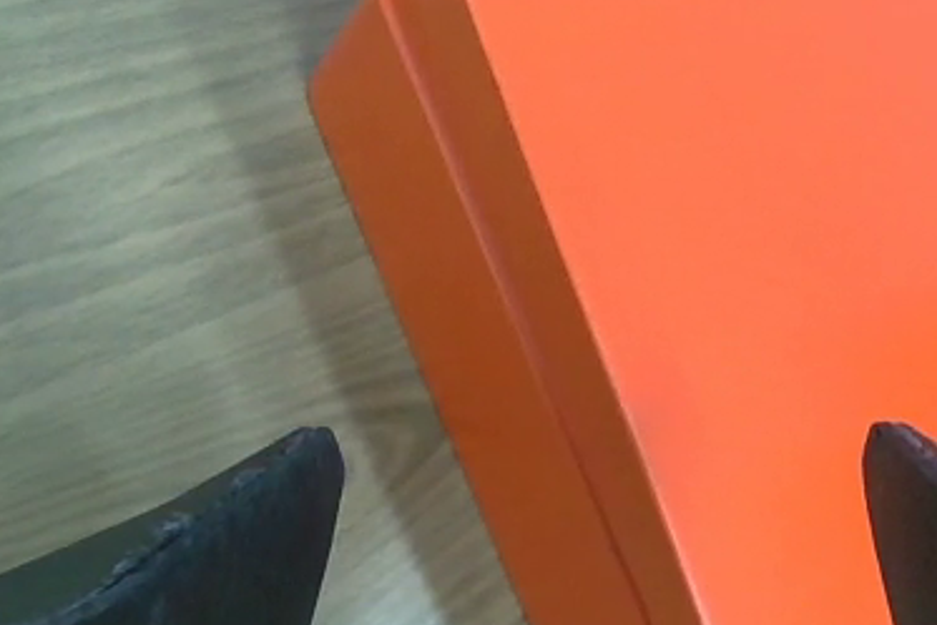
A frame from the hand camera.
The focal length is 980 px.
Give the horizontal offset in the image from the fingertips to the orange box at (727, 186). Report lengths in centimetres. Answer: 2.7 cm right
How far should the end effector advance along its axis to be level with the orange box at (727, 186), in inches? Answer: 2.9 in
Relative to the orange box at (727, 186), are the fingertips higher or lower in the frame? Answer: lower
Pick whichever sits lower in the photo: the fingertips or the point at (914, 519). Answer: the point at (914, 519)
